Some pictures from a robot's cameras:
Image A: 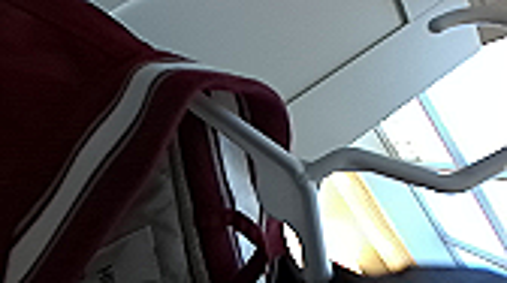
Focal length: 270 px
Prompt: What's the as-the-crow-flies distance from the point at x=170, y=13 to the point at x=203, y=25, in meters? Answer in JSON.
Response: {"value_m": 0.035}

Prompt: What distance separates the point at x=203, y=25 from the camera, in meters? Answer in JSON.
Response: {"value_m": 0.292}

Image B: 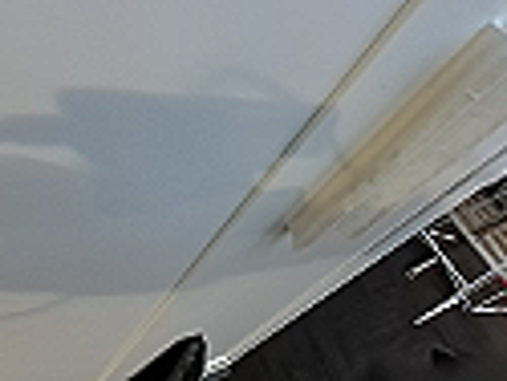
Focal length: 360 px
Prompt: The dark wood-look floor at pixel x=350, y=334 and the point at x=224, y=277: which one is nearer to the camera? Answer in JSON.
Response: {"value": "point at x=224, y=277"}

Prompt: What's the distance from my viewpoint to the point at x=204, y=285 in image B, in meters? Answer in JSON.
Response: {"value_m": 0.419}

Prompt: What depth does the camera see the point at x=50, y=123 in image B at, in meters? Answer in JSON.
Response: {"value_m": 0.157}

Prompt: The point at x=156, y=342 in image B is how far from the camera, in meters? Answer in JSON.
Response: {"value_m": 0.533}

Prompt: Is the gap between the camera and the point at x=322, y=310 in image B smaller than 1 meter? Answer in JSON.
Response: {"value": false}

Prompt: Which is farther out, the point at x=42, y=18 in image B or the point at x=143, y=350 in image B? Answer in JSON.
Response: {"value": "point at x=143, y=350 in image B"}

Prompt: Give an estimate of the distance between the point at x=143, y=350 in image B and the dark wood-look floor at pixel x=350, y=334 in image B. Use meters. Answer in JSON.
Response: {"value_m": 1.131}

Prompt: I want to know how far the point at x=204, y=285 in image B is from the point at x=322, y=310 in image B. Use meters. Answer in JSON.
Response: {"value_m": 1.172}

